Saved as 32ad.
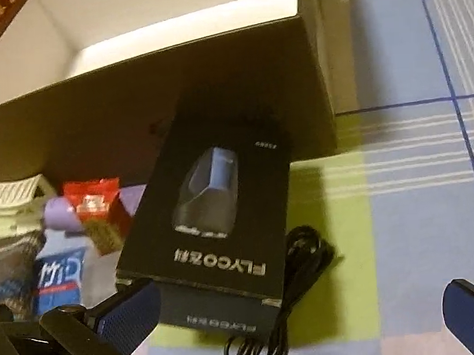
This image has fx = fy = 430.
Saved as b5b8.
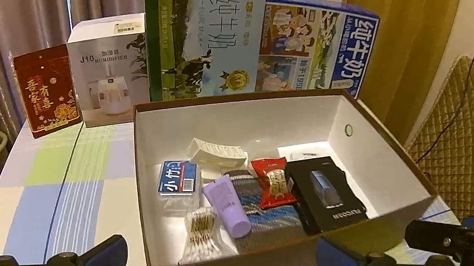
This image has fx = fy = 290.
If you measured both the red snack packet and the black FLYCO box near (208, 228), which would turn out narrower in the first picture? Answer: The red snack packet
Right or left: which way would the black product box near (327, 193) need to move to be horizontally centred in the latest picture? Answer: Left
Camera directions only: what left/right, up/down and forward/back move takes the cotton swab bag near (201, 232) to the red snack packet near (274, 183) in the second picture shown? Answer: Right 3.7 in, then up 2.2 in, then forward 1.3 in
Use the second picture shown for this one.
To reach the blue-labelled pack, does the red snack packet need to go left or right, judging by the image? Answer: Left
